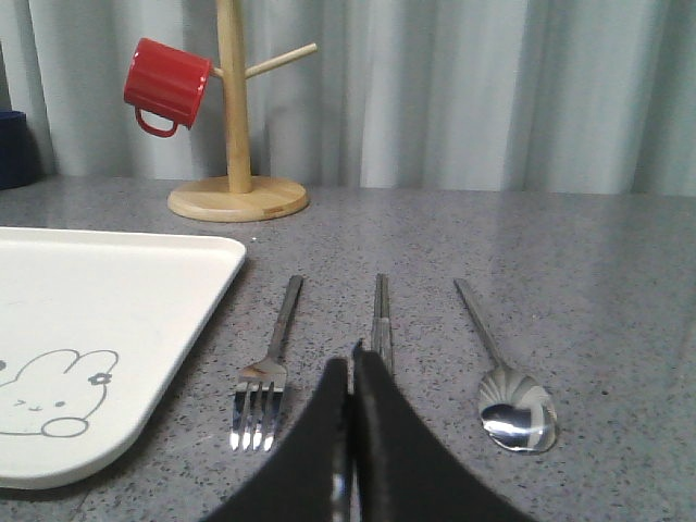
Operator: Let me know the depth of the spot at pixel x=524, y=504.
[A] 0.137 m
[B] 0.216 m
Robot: [B] 0.216 m
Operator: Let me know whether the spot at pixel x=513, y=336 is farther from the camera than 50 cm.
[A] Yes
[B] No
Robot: [B] No
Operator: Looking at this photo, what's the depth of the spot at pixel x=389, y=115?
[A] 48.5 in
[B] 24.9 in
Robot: [B] 24.9 in
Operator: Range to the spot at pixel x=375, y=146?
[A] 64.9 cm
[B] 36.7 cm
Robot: [A] 64.9 cm
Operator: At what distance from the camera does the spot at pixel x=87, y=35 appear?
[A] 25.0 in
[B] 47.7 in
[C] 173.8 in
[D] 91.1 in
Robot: [A] 25.0 in
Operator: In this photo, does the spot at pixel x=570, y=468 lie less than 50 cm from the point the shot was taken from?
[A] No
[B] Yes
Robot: [B] Yes
